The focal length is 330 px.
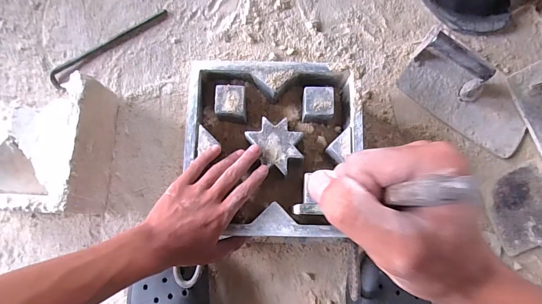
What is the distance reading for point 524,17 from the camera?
0.594m

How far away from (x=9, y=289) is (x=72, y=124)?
0.275 metres

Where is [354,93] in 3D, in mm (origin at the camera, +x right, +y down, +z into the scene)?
(110, -77, 436)

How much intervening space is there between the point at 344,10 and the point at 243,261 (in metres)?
0.474

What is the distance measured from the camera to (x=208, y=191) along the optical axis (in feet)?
1.271

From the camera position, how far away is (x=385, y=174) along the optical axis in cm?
15.9

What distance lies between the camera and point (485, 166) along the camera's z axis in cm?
55.6

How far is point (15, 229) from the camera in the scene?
20.80 inches

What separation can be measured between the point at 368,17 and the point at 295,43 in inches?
5.57

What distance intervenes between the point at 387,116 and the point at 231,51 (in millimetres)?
296

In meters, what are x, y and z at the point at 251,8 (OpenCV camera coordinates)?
(-0.036, -0.261, 0.597)

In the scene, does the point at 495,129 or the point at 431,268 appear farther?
the point at 495,129

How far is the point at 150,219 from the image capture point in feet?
1.236

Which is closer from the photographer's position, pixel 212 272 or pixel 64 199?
pixel 64 199

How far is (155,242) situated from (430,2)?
0.594 metres

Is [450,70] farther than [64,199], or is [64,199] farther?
[450,70]

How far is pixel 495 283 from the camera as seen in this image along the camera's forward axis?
16.6 centimetres

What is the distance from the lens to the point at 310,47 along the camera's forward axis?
1.916 ft

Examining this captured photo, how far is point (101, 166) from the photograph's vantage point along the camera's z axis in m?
0.516

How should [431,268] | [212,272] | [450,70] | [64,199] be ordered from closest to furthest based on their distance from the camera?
[431,268] → [64,199] → [212,272] → [450,70]

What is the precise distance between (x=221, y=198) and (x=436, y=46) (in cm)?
40.2

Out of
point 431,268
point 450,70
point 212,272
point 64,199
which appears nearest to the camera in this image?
point 431,268

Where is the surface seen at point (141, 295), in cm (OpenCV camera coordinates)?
(-17.8, 19.7, 45.2)
